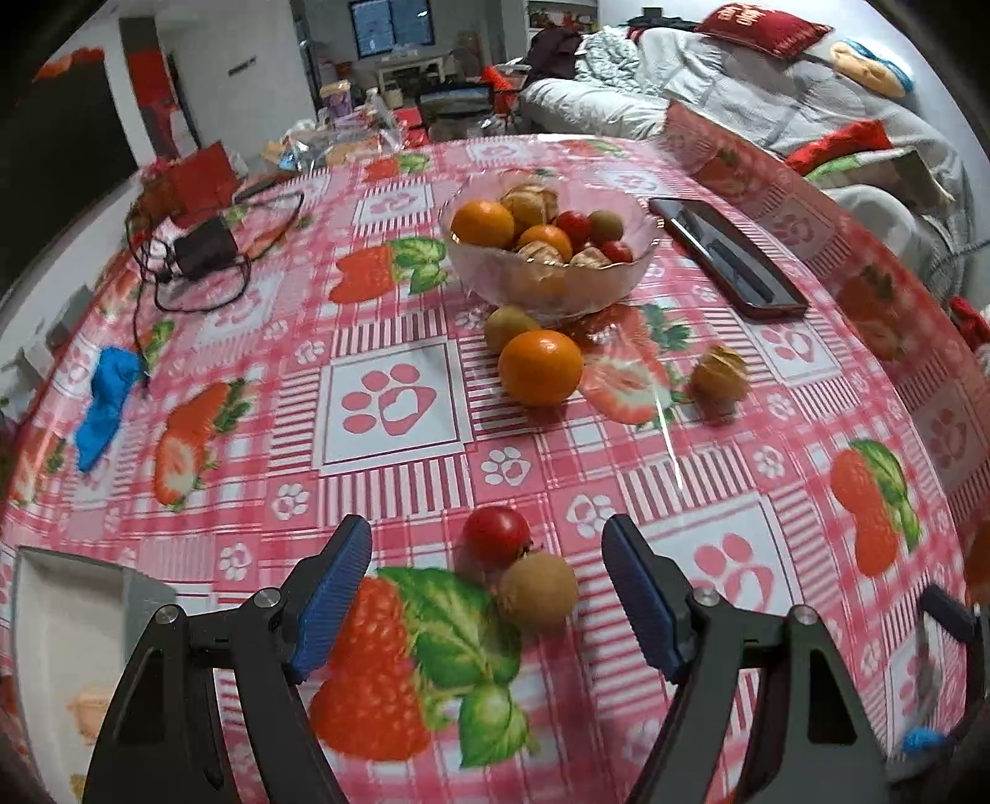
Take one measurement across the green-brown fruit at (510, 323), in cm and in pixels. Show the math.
Actual span ≈ 2.3 cm
Endpoints: (484, 339), (526, 314)
Span in pixels = √((526 − 484)² + (339 − 314)²) = 49 px
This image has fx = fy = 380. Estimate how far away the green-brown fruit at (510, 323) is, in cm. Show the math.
Depth = focal length × actual span / span in pixels = 380 × 2.3 / 49 = 17.8 cm
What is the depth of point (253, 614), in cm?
6.6
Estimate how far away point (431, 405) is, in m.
0.18
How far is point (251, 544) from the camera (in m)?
0.14
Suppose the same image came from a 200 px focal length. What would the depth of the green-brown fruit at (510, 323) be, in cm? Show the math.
Depth = focal length × actual span / span in pixels = 200 × 2.3 / 49 = 9.4 cm
